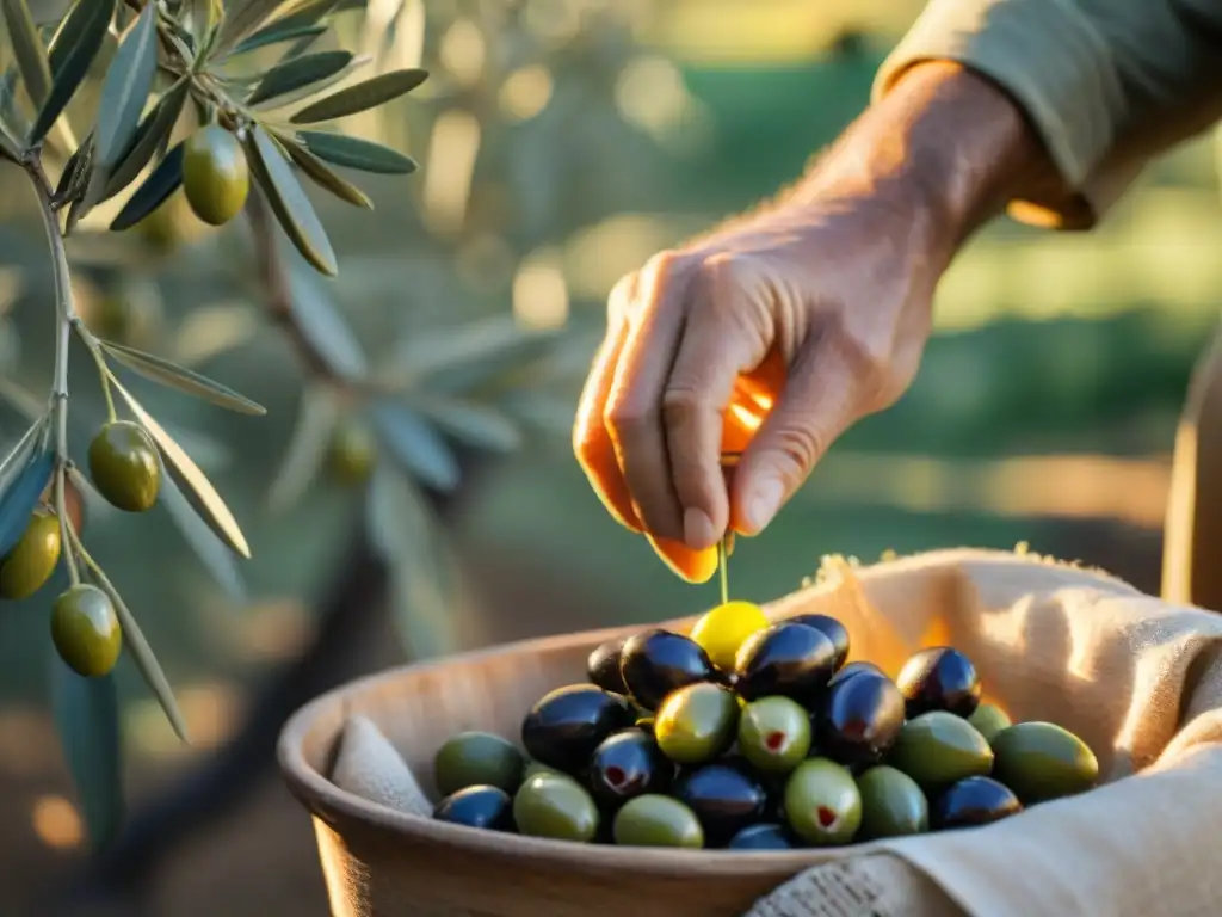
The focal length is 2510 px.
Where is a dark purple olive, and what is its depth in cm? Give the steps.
Pixel: (573, 725)
Edge pixels: (525, 749), (627, 699)
Size in pixels = sqrt((627 - 525)^2 + (749 - 699)^2) = 114 px
True size: about 2.7 cm
Depth = focal length * true size / size in pixels = 2510 * 2.7 / 114 = 59.4 cm
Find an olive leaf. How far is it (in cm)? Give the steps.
Pixel: (90, 746)
Edge pixels: (57, 656), (109, 842)
Size in pixels = sqrt((109 - 57)^2 + (842 - 656)^2) = 193 px
True size: about 4.8 cm
Depth = focal length * true size / size in pixels = 2510 * 4.8 / 193 = 62.4 cm
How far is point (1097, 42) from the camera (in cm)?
76.7
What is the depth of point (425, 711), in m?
0.649
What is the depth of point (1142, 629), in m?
0.620
